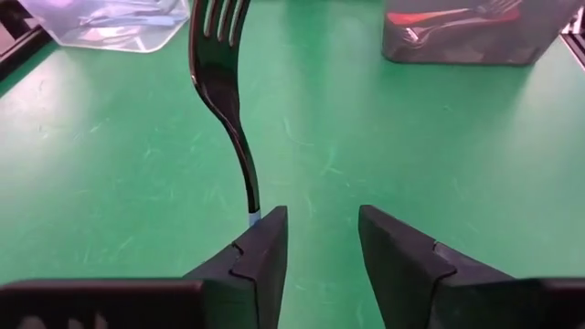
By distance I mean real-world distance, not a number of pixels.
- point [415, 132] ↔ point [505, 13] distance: 166 millimetres.
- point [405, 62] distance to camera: 355 millimetres.
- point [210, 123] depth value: 314 millimetres.
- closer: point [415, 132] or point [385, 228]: Point [385, 228].
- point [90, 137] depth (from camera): 315 millimetres.
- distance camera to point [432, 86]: 326 millimetres.
